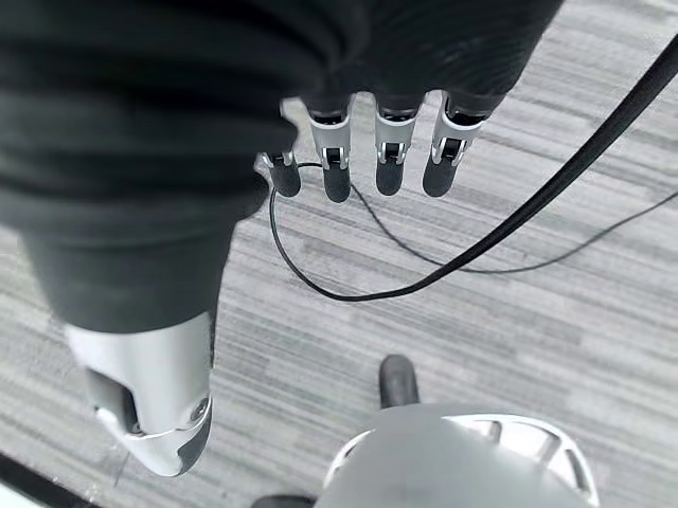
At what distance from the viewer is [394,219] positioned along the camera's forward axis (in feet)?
2.048

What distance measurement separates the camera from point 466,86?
0.077m

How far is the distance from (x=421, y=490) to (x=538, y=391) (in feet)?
1.630

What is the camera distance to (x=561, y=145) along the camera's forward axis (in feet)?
2.001

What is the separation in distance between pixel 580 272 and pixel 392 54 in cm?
67.2

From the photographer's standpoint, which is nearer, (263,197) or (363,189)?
(263,197)

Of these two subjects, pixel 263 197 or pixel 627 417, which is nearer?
pixel 263 197

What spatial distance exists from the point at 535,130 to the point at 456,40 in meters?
0.700

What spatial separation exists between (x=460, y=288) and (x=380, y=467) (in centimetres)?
44.9

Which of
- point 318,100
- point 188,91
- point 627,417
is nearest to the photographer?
point 188,91

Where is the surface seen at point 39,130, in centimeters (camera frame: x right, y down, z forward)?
(-3.8, -1.9, 4.5)

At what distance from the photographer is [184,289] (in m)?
0.067

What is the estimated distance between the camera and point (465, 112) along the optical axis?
0.115 meters

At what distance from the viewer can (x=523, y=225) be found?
0.599 m

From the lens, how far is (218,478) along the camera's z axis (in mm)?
596

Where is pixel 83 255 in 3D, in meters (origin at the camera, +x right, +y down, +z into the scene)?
(-0.039, -0.002, 0.055)

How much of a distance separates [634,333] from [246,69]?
74.5 cm

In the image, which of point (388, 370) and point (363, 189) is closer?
point (388, 370)

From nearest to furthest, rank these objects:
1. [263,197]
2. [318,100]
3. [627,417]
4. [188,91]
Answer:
[188,91], [263,197], [318,100], [627,417]

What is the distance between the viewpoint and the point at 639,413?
0.536m

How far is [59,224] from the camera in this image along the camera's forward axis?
0.051m

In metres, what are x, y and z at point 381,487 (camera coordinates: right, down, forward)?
(0.034, 0.123, 0.189)

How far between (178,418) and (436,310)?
564 millimetres
